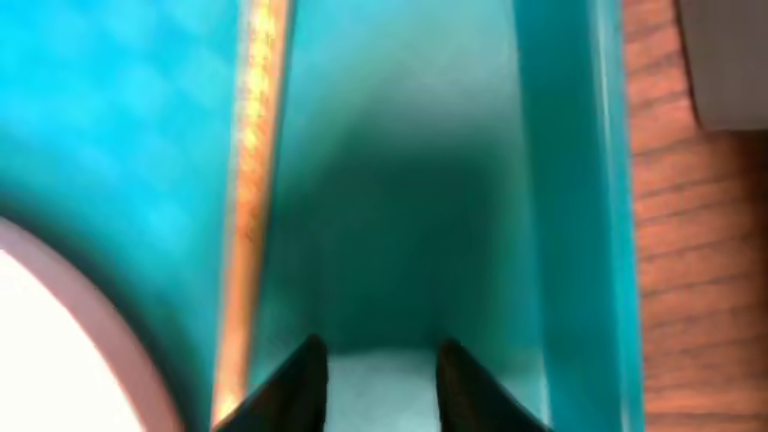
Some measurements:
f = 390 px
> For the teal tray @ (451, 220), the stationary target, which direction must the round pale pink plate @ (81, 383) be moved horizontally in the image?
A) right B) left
A) right
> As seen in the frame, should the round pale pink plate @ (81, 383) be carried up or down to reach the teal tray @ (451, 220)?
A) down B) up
B) up
